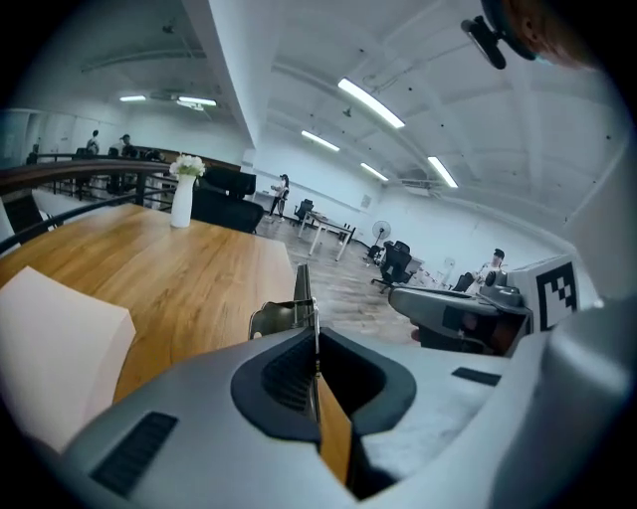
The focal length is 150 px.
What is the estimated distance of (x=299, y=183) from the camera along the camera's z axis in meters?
5.245

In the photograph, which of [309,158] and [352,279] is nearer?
[352,279]

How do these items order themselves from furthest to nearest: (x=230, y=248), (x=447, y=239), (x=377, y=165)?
(x=377, y=165) → (x=447, y=239) → (x=230, y=248)

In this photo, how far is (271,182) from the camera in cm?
503.1

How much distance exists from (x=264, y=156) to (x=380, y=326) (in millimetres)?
5865

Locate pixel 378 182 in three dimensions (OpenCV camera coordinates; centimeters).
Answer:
(263.4, -311.3, 572.8)

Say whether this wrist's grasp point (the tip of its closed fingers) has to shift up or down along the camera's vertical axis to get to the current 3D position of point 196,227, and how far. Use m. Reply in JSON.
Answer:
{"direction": "up", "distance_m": 0.194}

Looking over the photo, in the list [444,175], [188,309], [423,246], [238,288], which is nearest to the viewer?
[188,309]

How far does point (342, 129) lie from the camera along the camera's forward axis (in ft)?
12.273

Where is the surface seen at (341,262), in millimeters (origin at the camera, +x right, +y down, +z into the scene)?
(599, 168, 3494)

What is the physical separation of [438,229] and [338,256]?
3.402 meters

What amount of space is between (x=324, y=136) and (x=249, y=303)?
5.454m

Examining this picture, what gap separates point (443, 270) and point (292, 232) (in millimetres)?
4518

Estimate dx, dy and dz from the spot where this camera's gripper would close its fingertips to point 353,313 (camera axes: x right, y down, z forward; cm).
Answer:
(47.0, 68.7, 171.0)

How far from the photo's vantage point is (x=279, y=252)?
73.6 cm

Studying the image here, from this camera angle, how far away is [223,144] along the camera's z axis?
3796 millimetres

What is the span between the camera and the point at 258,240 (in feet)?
2.536

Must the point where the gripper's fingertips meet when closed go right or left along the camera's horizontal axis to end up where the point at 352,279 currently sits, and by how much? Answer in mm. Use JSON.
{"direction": "right", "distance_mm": 691}

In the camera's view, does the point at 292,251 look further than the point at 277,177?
No

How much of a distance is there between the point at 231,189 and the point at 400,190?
20.957 feet

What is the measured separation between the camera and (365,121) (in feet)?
9.784

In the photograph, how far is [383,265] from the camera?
265.0 centimetres

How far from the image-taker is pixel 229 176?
84.6 cm

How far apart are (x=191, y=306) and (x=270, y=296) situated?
202mm

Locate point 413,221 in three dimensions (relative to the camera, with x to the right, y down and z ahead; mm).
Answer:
(3423, -1225, 4703)

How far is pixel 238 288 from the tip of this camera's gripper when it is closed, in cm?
35.3

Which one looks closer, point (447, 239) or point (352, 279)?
point (352, 279)
